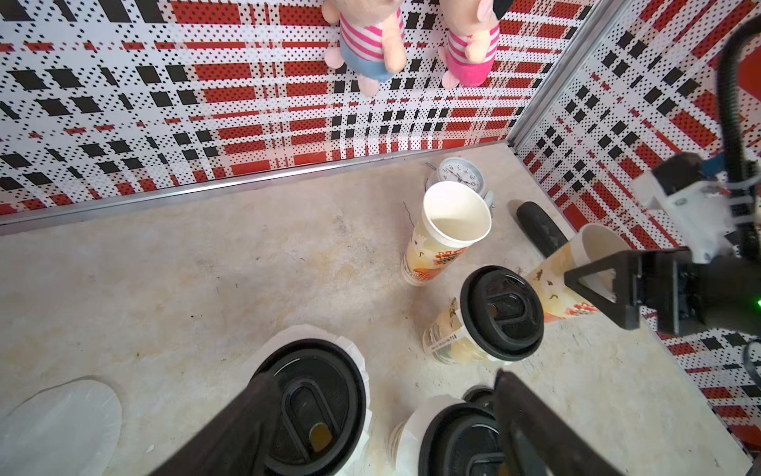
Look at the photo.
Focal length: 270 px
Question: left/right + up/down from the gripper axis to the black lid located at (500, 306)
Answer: The gripper should go 114 mm to the right and 90 mm down.

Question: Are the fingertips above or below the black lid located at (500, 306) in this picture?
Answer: The fingertips appear below the black lid located at (500, 306) in the picture.

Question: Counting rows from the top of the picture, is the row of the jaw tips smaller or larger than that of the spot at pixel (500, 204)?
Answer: The row number is larger for the jaw tips.

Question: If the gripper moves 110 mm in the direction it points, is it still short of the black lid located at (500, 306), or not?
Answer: Yes.

